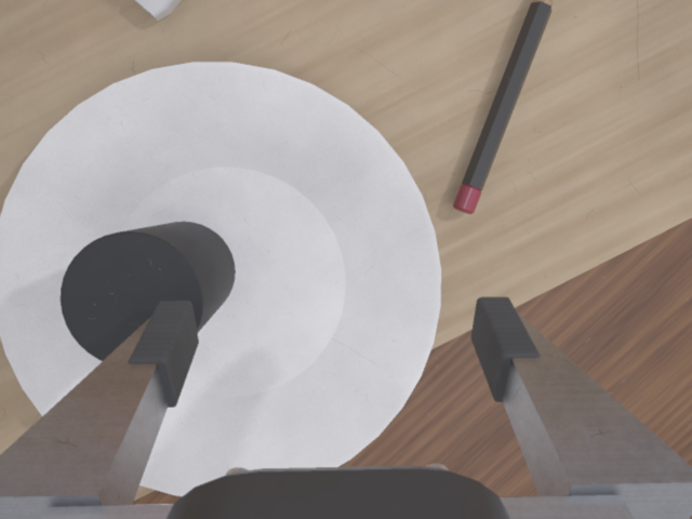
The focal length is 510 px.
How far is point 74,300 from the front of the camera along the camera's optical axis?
16.3 cm

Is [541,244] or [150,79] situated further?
[541,244]

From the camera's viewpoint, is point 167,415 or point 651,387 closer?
point 167,415

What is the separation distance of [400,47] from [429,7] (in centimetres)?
2.2

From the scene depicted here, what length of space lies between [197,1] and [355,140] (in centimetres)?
9.3

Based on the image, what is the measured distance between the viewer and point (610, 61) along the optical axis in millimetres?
236

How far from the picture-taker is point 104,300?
0.16m

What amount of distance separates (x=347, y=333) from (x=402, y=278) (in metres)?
0.04

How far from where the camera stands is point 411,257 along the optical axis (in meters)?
0.22

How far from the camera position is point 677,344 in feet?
0.84

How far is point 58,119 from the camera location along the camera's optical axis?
225 mm

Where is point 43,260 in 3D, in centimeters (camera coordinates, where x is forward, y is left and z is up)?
(21.8, 12.9, 0.0)

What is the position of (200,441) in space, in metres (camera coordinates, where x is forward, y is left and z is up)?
(0.234, 0.067, -0.084)

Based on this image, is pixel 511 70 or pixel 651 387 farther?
pixel 651 387

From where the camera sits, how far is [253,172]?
0.23m

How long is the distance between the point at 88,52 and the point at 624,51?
243 mm

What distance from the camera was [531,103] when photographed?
0.777ft
